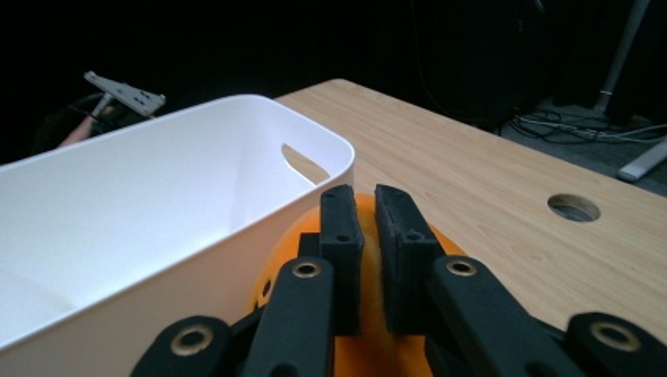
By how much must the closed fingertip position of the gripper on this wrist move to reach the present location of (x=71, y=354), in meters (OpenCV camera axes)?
(-0.120, 0.062, 0.031)

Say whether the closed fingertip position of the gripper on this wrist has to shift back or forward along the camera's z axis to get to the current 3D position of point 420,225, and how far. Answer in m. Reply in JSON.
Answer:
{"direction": "back", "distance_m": 0.028}

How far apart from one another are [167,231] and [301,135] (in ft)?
0.555

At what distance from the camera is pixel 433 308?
0.242ft

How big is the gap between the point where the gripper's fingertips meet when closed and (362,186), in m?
0.327

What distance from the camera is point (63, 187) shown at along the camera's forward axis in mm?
266

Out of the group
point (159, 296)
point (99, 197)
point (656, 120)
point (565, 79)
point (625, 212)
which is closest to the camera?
point (159, 296)

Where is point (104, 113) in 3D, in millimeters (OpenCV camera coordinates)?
(-277, -92, 412)

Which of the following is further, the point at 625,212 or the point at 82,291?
the point at 625,212

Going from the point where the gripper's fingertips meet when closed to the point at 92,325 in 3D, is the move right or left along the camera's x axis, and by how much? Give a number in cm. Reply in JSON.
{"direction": "left", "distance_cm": 11.1}

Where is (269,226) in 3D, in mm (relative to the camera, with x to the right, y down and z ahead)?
(-33, 20, 183)

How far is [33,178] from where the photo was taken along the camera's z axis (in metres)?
0.253

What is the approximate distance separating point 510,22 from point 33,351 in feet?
5.614

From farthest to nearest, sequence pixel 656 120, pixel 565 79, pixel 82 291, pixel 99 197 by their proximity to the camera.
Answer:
pixel 565 79 > pixel 656 120 > pixel 82 291 > pixel 99 197

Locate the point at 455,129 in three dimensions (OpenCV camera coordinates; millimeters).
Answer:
(194, -94, 537)

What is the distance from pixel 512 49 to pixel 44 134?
168.3 cm

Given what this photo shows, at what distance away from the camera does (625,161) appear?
146.5 cm

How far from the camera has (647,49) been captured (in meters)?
1.515

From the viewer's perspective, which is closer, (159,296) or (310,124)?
(159,296)

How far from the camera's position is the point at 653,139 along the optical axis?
1.570 metres

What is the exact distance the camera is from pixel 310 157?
10.96 inches

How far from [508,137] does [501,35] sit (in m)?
0.515

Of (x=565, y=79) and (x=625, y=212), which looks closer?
(x=625, y=212)

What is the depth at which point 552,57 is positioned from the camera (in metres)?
1.779

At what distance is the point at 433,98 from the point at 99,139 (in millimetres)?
1697

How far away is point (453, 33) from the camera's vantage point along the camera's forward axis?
5.015 ft

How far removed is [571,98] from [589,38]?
31.3cm
